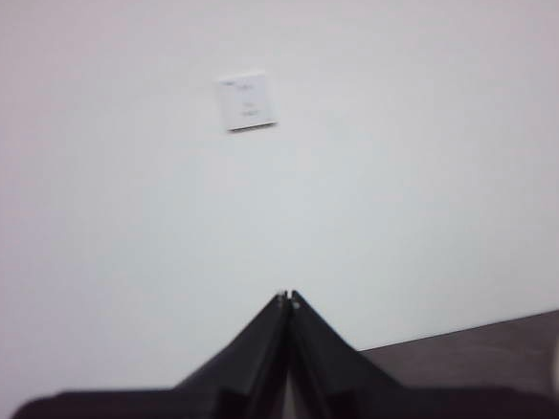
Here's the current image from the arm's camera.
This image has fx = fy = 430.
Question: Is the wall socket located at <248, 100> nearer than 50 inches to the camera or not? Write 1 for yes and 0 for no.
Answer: 1

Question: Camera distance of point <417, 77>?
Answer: 31.6 inches.

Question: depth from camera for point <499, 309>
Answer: 31.5 inches.

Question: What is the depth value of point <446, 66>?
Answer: 31.7 inches.

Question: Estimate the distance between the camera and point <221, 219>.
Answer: 31.0 inches.

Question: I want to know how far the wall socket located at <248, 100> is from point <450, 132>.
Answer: 14.8 inches.

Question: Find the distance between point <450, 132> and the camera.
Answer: 31.8 inches.

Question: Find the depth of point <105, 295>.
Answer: 30.6 inches.

